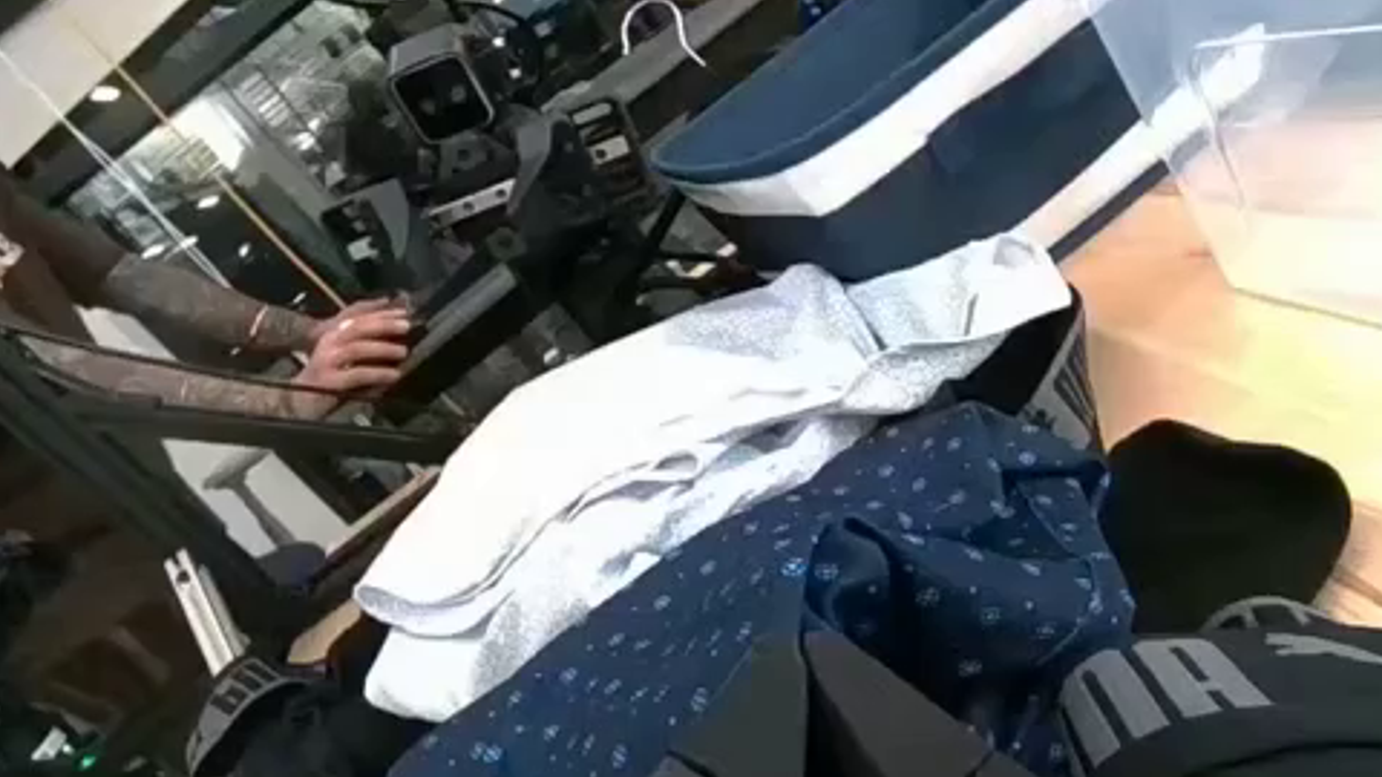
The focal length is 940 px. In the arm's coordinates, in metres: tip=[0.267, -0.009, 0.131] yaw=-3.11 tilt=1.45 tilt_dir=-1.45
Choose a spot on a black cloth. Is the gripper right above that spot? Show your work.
Black cloth: at (1227, 516)
Going straight down, the gripper lands: below the picture
Gap right in the picture ~ 0.075 m
Gap up in the picture ~ 0.152 m
Picture right, in the arm's axes = (cos(yaw), sin(yaw)) = (cos(-3.11), sin(-3.11)) = (-1.000, -0.032)
Picture up, in the arm's axes = (-sin(yaw), cos(yaw)) = (0.032, -1.000)
Move = gap right * picture right + gap up * picture up = 0.075 * (-1.000, -0.032) + 0.152 * (0.032, -1.000) = (-0.070, -0.154) m
New position = tip + move = (0.267, -0.009) + (-0.070, -0.154) = (0.197, -0.163) m
Distance to move = sqrt((-0.070)**2 + (-0.154)**2) = 0.169 m
Lined up (within 0.02 m)? 0.169 >= 0.02, so no
